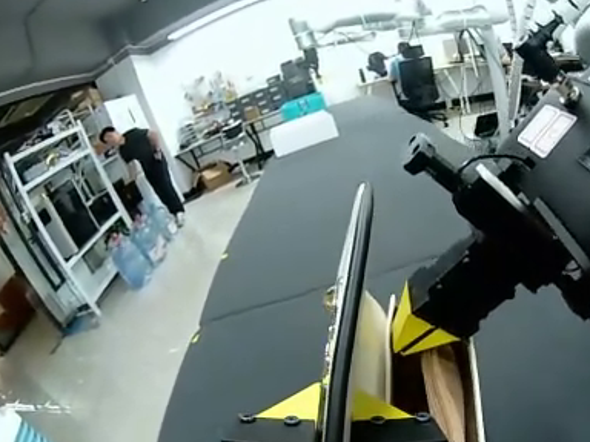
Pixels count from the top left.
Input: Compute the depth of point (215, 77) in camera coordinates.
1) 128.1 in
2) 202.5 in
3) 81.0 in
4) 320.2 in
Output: 2)
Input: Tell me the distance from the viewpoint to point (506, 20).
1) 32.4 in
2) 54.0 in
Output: 2)
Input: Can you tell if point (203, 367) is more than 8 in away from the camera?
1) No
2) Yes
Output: 2)
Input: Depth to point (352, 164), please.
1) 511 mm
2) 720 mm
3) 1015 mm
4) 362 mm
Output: 3)
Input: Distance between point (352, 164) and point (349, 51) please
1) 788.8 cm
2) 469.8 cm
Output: 2)
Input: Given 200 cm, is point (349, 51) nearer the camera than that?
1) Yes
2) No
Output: 2)
